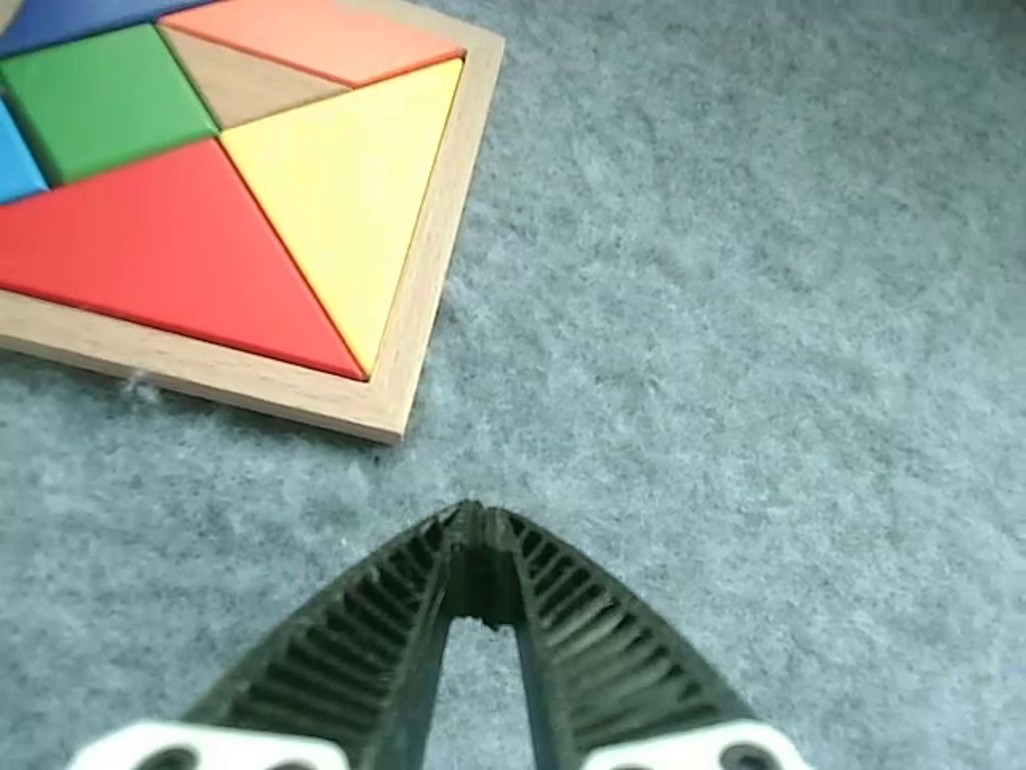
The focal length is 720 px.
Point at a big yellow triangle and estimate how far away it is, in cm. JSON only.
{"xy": [337, 169], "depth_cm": 17.4}
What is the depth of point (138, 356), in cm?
14.7
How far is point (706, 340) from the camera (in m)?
0.196
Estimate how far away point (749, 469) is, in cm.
18.6
